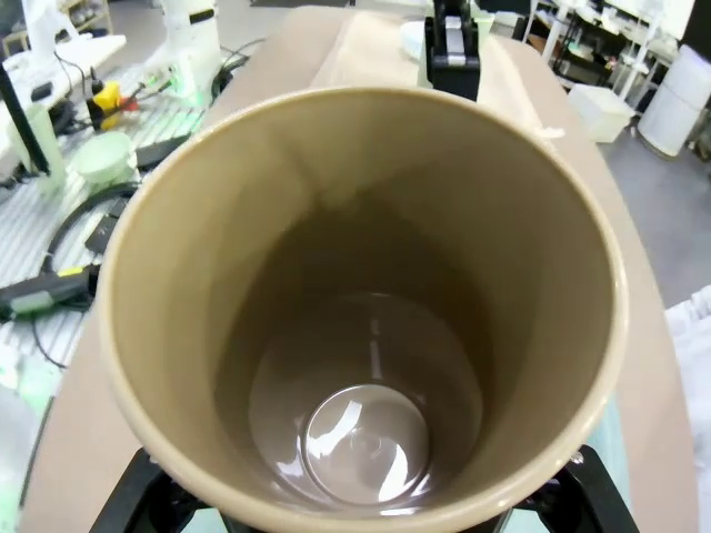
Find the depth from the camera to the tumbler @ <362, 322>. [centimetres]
15.3 cm
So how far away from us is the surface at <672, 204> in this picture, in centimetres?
194.5 cm
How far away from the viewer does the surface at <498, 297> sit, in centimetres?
11.6 cm
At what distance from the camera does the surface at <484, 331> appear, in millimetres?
126 mm
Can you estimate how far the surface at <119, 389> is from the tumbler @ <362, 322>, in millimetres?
102 mm
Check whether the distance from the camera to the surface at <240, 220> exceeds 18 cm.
nope
